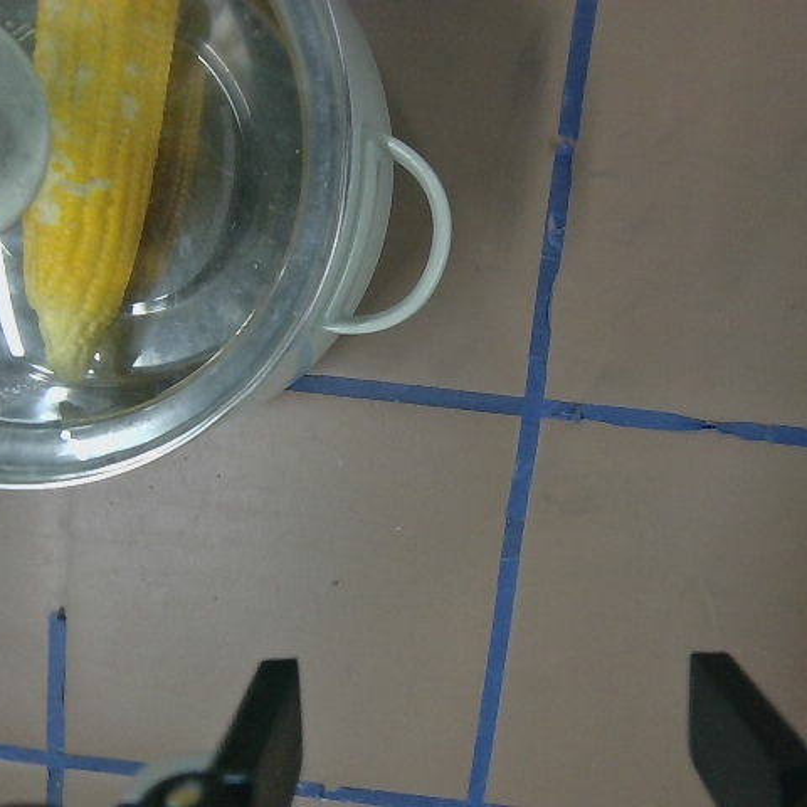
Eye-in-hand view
Which way is the corn at (96, 187) from the fingertips, left or right, and how far in centimeters? Return JSON. Count left as positive. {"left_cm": 14.2}
How much more must the gripper move forward for its fingers to be level with the corn at (96, 187) in centimeters? Return JSON. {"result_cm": 15.5}
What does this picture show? A covered pot with a clear lid and corn inside sits on a brown surface marked with blue tape, seen from above between two dark gripper fingers.
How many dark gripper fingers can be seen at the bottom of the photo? Two gripper fingers
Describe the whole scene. A pale round pot with a looped side handle and a transparent lid is at the upper left, and yellow corn shows through the lid. The brown surface beneath it is crossed by strips of blue tape in a grid pattern. Two dark gripper fingers reach in from the bottom, and part of a pale object is visible near the left one.
